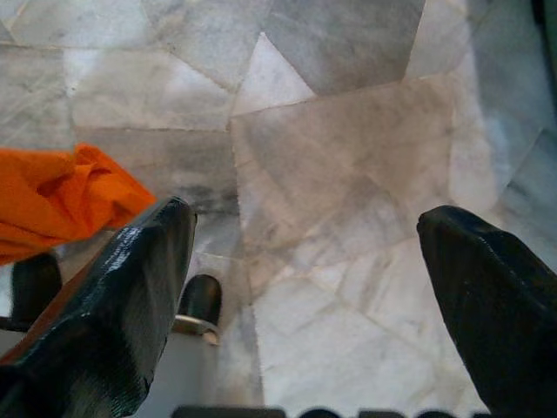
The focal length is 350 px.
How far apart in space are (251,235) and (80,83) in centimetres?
40.1

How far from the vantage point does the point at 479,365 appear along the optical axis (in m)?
0.07

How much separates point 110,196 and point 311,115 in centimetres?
37.6

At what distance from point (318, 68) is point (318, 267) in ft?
1.25

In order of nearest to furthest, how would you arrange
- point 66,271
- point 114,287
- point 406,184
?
point 114,287, point 66,271, point 406,184

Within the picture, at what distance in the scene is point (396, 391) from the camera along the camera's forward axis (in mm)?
627

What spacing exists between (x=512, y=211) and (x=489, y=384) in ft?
2.55

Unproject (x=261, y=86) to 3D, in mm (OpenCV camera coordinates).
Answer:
(-34, -223, 659)

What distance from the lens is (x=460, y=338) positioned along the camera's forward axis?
8.2 cm

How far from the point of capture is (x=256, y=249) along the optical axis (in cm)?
62.1

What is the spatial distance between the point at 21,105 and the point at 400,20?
0.73 meters

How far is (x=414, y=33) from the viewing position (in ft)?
2.38

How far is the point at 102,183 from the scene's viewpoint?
1.682 ft

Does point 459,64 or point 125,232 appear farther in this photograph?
point 459,64

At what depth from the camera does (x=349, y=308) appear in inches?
25.04

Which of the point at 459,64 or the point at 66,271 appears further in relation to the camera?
the point at 459,64

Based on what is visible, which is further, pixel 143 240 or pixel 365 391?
pixel 365 391

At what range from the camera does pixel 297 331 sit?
2.023ft

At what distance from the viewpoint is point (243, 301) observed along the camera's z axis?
60.6 centimetres

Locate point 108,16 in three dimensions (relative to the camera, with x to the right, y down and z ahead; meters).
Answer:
(-0.311, -0.343, 0.636)

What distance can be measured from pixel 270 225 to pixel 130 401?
0.56m

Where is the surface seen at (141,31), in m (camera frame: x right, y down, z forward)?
(-0.252, -0.318, 0.640)

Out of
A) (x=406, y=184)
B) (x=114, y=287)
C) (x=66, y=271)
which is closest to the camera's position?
(x=114, y=287)
